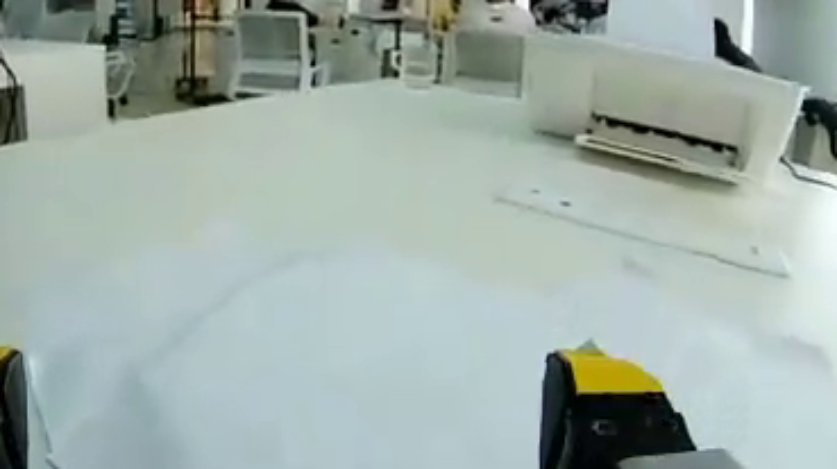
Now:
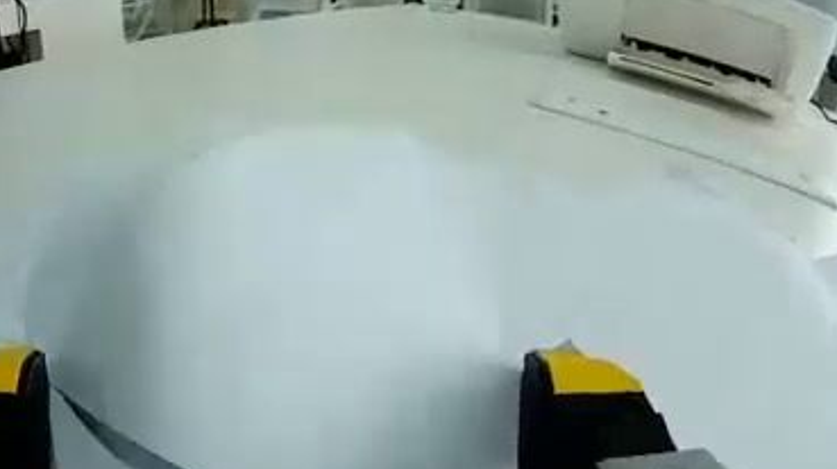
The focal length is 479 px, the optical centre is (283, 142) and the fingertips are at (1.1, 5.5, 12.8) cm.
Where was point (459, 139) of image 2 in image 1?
[426, 243]
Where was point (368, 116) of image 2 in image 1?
[344, 219]
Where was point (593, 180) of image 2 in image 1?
[546, 280]
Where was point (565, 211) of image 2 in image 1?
[517, 314]
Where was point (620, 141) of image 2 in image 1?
[580, 235]
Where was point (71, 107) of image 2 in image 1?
[59, 191]
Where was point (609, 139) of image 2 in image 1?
[569, 233]
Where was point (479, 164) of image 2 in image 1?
[444, 270]
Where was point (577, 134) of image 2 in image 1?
[539, 230]
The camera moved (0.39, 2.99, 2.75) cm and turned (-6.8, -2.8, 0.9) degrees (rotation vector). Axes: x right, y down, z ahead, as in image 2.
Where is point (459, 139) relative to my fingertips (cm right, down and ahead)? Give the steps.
In image 1: (426, 243)
Lens distortion: too large to triangulate
Estimated depth ≈ 26.7 cm
Right of the camera ≈ 10.3 cm
Down from the camera ≈ -0.2 cm
From the fingertips = (right, down, depth) − fingertips = (10.3, -0.2, 26.7) − (1.1, 5.5, 12.8) = (9.2, -5.7, 13.9) cm
Between the fingers? no
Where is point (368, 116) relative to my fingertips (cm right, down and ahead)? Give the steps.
In image 1: (344, 219)
Lens distortion: small
Without the rotation = (344, 219) rotated by (6.8, 2.8, -0.9) degrees = (368, 161)
Disparity in y = 161 − 116 = 45 px
Pixels from centre = 161 − 142 = 19 px
Depth = (focal length × move down − pixels from centre × move ahead) ÷ disparity = (479 × 2.99 − 19 × 2.75) ÷ 45 = (1432.21 − 52.25) ÷ 45 = 1379.96 ÷ 45 = 30.7 cm
Right of the camera = (x − centre x) × depth ÷ focal length = (368 − 283) × 30.7 ÷ 479 = 5.4 cm
Down from the camera = (y − centre y) × depth ÷ focal length = (116 − 142) × 30.7 ÷ 479 = -1.7 cm
From the fingertips = (right, down, depth) − fingertips = (5.4, -1.7, 30.7) − (1.1, 5.5, 12.8) = (4.3, -7.2, 17.9) cm
Between the fingers? no
